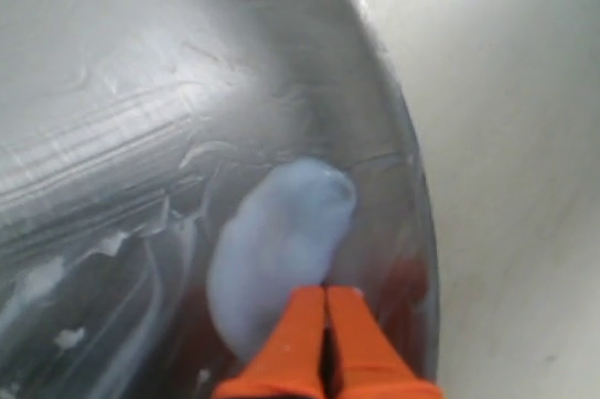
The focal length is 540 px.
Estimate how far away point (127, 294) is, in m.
0.114
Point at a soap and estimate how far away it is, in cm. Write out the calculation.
Pixel: (276, 248)
Edge pixels: (212, 316), (344, 174)
Size in the image = sqrt((344 - 212)**2 + (316 - 174)**2) = 194 px
Actual size ~ 4.4 cm
Depth = focal length * actual size / size in the image = 540 * 4.4 / 194 = 12.2 cm
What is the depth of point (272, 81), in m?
0.125
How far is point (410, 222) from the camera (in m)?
0.127
